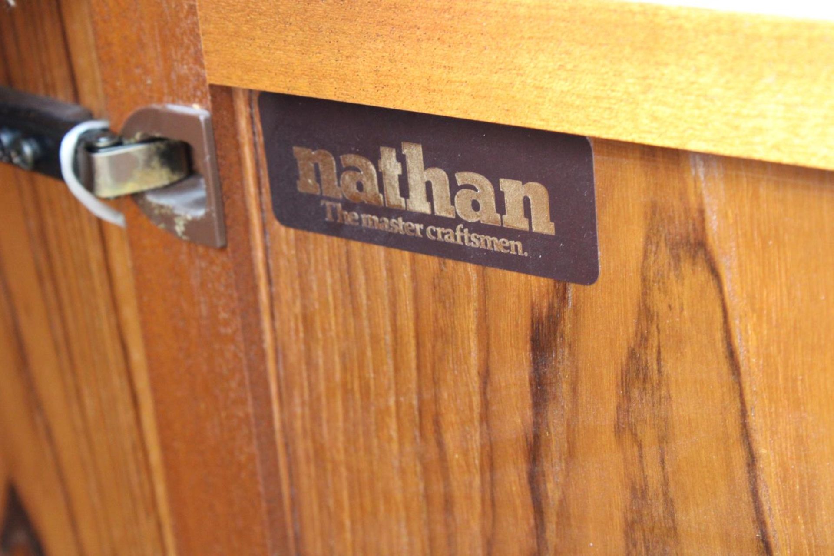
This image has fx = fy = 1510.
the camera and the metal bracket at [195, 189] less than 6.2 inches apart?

no

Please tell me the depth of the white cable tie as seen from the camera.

14.4 inches

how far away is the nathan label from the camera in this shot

12.4 inches

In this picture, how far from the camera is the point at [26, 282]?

16.9 inches

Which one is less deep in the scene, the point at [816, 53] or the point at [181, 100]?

the point at [816, 53]

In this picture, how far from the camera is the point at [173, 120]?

13.6 inches

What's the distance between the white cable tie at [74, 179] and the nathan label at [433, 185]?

3.9 inches

